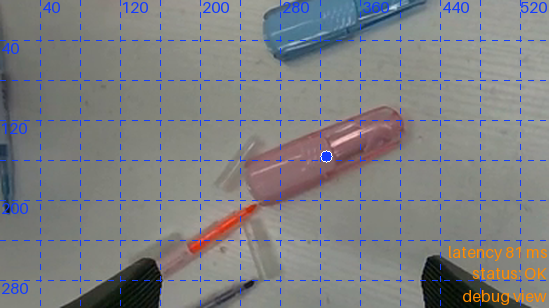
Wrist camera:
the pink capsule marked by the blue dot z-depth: 27 cm
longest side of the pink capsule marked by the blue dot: 8 cm
